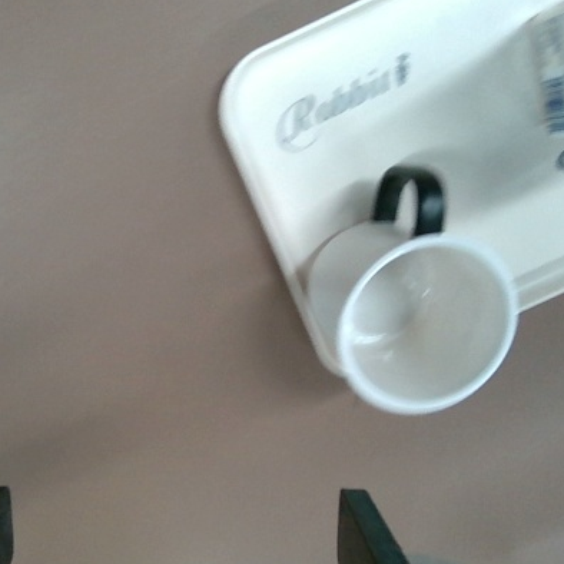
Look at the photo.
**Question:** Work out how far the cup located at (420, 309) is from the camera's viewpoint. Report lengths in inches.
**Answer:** It's 14.7 in away.

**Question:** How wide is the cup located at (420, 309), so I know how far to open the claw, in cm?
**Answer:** About 8.8 cm across.

